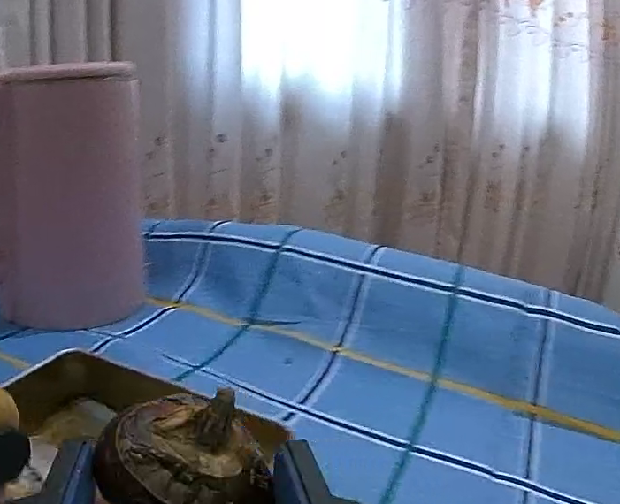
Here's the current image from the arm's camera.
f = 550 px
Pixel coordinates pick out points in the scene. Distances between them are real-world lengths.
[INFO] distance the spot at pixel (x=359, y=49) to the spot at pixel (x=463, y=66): 1.2 feet
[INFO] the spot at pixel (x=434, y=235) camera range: 4.9 feet
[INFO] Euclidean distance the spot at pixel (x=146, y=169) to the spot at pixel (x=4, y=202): 2.3 feet
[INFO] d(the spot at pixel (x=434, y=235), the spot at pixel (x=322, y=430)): 4.0 feet
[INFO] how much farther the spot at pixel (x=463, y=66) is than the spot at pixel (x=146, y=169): 1.3 feet
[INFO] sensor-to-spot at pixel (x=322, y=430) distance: 1.0 feet
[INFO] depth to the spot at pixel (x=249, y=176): 3.9 feet
